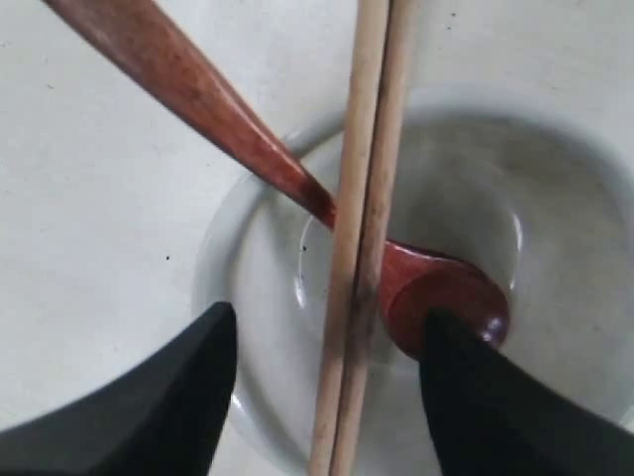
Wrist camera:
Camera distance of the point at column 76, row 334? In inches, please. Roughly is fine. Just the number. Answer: 8
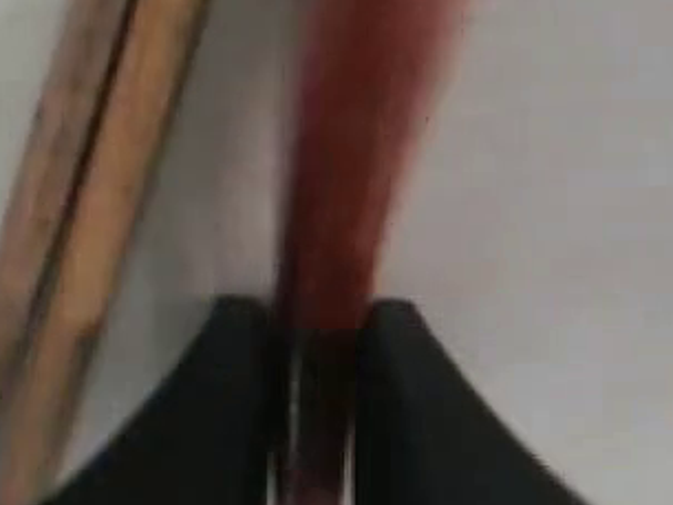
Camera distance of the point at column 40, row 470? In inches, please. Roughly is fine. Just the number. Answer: 5
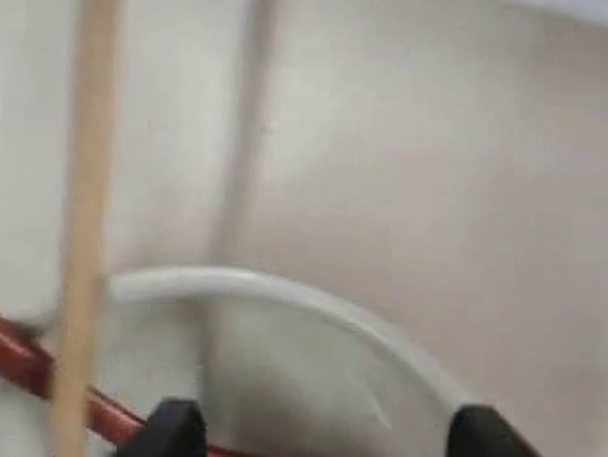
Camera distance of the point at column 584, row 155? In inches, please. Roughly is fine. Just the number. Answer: 8
